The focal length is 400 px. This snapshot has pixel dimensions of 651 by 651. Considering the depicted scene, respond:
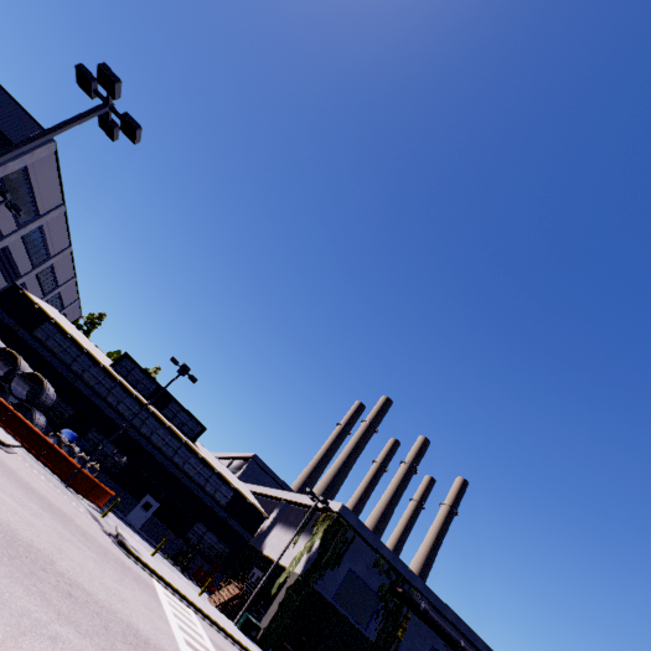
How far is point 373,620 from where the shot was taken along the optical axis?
29.1 metres

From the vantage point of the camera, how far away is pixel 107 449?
1235 inches

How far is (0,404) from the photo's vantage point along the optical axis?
71.8ft

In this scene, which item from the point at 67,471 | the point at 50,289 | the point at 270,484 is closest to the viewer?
the point at 67,471

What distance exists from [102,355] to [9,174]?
63.2 feet

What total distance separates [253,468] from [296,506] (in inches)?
896

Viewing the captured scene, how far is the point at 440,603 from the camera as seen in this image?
3106 centimetres

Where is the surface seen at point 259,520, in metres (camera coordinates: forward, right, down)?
(35.66, -6.30, 18.43)

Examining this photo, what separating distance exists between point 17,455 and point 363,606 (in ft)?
85.5

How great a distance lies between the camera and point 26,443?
21972 millimetres

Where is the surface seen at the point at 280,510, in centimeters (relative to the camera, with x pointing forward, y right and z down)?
(3733, -451, 1822)

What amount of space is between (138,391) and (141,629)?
2899cm

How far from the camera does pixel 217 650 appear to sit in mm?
15648

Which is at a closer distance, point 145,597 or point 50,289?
point 145,597

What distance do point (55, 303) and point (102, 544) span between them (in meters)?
42.9

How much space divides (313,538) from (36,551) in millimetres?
24128

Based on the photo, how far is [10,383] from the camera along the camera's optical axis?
23.7 metres

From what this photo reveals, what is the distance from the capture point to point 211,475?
3484cm

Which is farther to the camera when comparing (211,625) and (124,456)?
(124,456)

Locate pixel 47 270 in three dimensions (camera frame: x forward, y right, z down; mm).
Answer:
(41080, -29847, -5658)

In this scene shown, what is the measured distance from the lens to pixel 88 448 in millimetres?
30756

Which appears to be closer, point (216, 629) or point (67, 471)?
point (216, 629)

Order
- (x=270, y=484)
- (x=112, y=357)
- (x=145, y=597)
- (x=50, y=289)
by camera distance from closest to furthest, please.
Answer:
(x=145, y=597)
(x=50, y=289)
(x=270, y=484)
(x=112, y=357)
